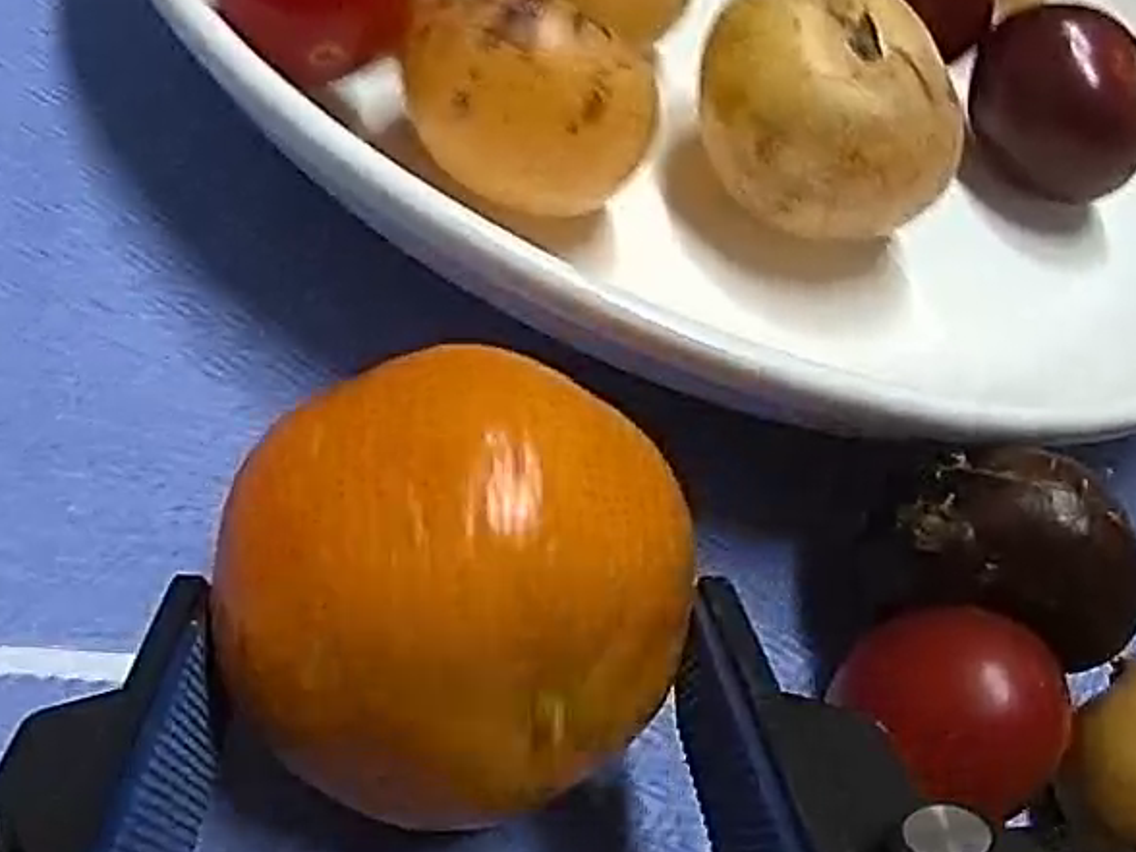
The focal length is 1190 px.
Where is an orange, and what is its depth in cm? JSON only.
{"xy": [454, 563], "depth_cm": 9.6}
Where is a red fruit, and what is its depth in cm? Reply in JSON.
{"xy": [970, 694], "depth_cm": 12.4}
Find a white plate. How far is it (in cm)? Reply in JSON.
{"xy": [992, 319], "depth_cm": 19.7}
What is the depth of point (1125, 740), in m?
0.130
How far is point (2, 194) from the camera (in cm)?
17.5
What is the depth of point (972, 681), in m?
0.125
